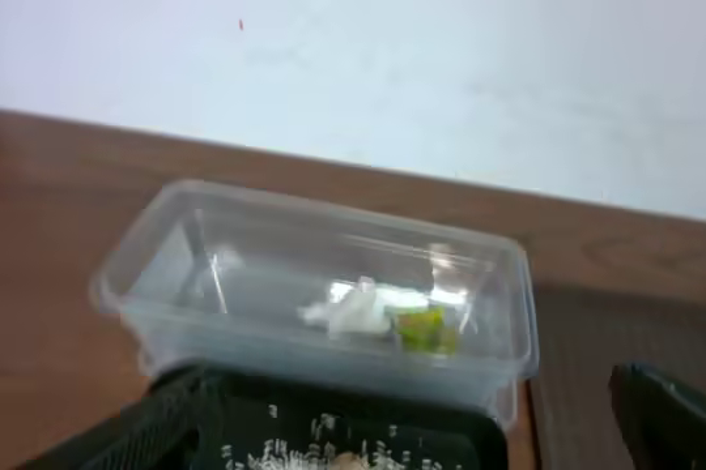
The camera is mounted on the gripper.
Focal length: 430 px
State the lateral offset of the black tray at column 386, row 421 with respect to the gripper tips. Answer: left: 2.4 cm
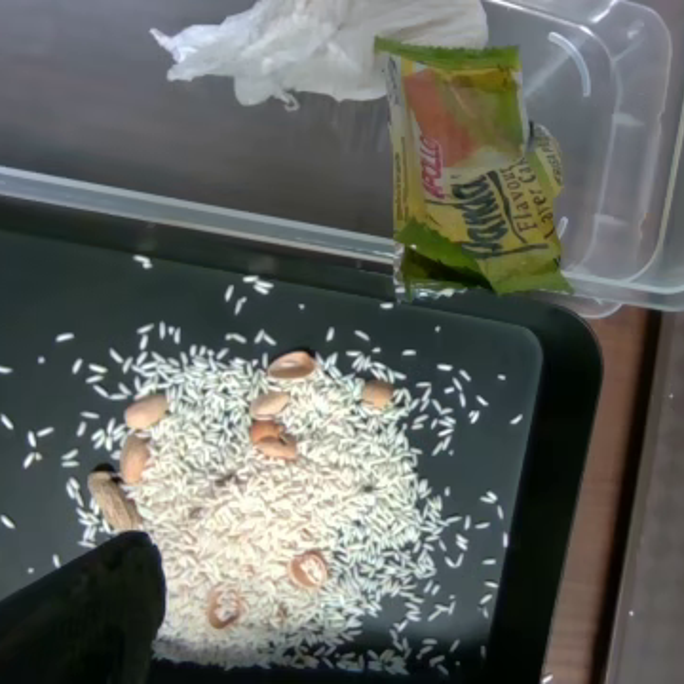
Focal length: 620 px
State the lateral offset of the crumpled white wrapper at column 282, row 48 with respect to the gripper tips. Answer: left: 5.3 cm
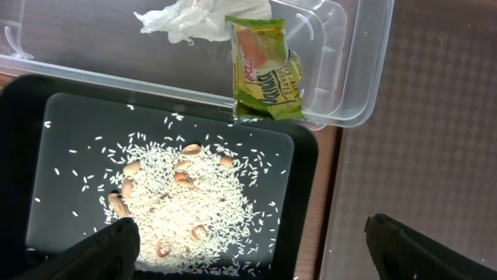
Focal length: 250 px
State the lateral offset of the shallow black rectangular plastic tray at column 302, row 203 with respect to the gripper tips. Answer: right: 5.4 cm
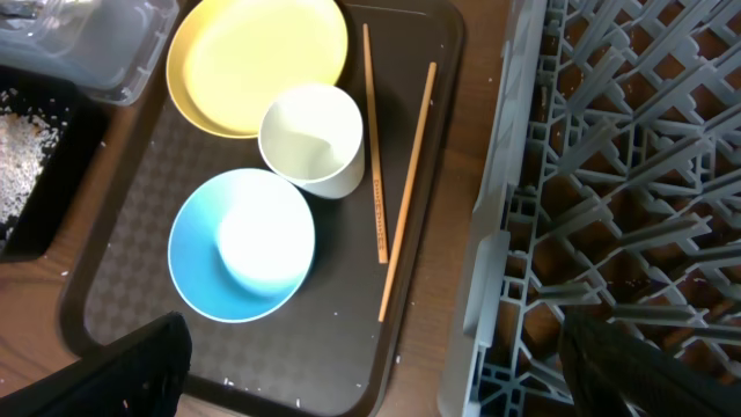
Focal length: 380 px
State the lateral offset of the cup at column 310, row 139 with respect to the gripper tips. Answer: left: 5.1 cm
